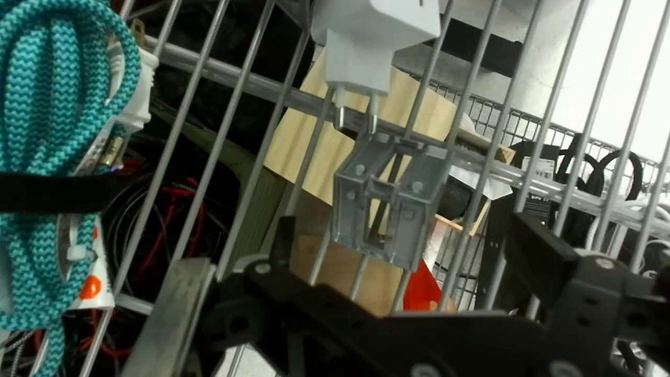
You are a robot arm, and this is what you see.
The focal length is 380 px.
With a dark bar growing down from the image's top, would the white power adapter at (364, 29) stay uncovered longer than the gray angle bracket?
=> No.
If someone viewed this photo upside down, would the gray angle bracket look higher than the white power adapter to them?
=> Yes.
